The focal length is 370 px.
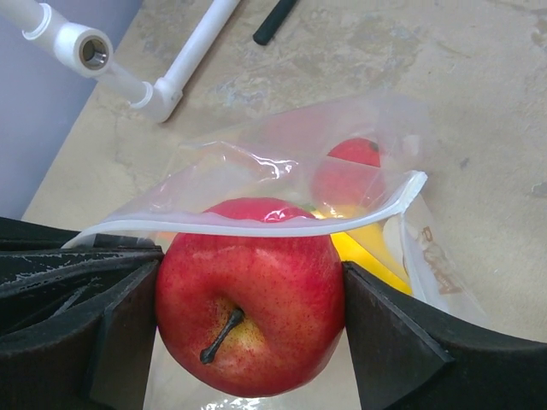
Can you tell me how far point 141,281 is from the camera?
11.8 cm

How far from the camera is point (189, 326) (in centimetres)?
12.1

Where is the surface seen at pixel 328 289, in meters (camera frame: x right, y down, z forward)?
(0.018, 0.028, 0.121)

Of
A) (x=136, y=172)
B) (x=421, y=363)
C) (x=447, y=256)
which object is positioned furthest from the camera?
(x=136, y=172)

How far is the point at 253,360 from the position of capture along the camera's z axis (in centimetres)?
11.8

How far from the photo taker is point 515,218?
0.972 feet

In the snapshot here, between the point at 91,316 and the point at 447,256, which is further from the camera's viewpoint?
the point at 447,256

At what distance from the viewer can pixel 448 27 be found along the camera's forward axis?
1.167 feet

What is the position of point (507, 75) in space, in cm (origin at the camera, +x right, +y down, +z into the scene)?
(20.0, -11.1, 32.6)

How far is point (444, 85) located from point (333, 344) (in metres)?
0.299

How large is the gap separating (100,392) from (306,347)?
6.1 centimetres

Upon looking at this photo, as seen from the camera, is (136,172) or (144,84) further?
(136,172)

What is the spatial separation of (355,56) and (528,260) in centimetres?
24.1

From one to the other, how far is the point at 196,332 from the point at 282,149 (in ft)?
0.914

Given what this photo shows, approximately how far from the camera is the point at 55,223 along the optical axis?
1.560ft

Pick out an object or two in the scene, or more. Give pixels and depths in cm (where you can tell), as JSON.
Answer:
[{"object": "zipper strip", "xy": [272, 229], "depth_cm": 11.2}, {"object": "red fruit", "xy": [353, 154]}, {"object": "red apple", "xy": [250, 295], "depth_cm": 11.5}]

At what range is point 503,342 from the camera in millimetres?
71

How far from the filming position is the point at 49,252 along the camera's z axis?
0.392 ft
